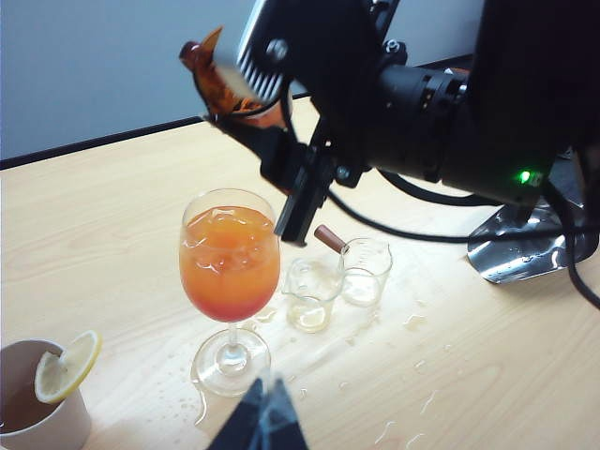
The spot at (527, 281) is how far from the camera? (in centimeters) ~55.5 centimeters
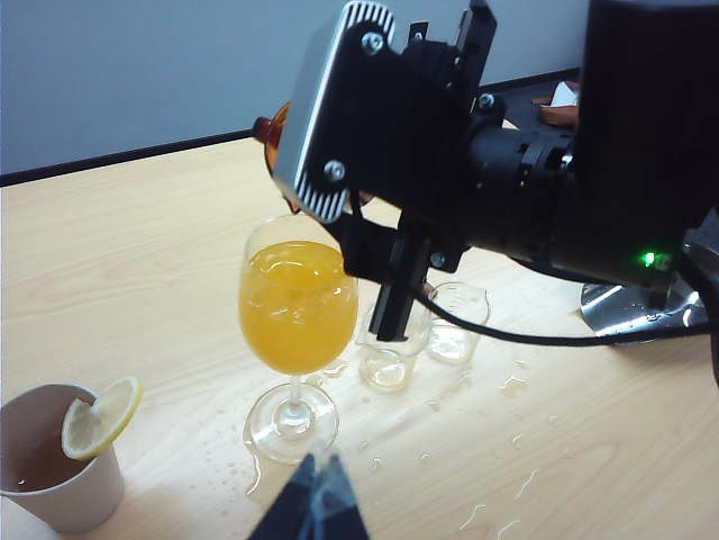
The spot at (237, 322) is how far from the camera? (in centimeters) ~50.6 centimeters
